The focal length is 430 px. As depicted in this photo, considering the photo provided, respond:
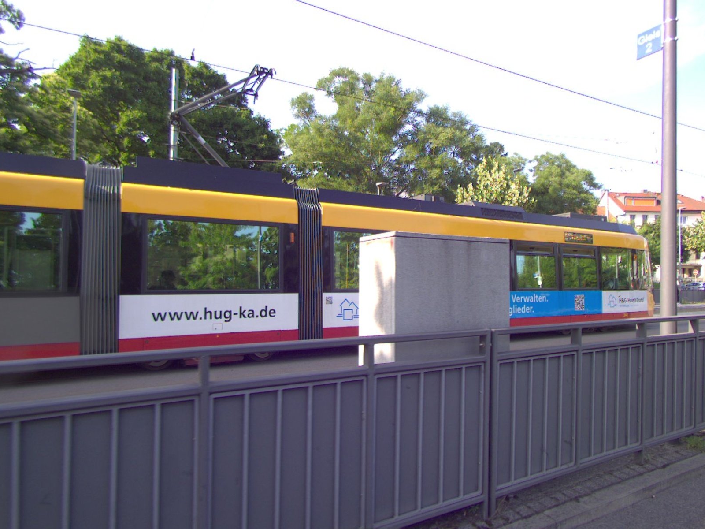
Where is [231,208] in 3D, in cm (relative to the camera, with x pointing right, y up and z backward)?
(-214, 96, -781)

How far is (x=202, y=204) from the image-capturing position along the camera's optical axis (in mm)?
7599

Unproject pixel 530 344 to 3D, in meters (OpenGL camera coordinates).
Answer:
(4.15, -1.77, -9.88)

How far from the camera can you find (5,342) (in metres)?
6.30

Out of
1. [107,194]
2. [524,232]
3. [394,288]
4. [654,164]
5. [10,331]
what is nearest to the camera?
[394,288]

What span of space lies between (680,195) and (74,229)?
92.8m

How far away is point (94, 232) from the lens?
6.93 m

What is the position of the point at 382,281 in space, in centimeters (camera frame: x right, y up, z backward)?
(15, -8, -214)

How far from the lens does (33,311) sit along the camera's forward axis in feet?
21.3

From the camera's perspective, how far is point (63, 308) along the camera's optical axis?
6607 mm

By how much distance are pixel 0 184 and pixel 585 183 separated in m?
32.8

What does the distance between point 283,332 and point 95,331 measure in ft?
9.72

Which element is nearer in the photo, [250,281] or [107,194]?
[107,194]

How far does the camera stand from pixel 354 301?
93.6 inches

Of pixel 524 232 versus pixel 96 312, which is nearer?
pixel 96 312

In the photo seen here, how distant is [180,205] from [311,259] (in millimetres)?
2487

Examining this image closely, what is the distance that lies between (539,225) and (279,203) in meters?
7.18

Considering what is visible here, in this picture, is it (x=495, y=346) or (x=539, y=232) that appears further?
(x=539, y=232)

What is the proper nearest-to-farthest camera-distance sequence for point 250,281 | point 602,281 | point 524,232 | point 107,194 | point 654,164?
point 654,164
point 107,194
point 250,281
point 524,232
point 602,281

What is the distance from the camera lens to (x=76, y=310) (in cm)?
673

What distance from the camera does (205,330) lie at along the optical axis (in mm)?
7499

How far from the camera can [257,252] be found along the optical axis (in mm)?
10427

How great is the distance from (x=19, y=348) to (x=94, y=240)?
176 centimetres
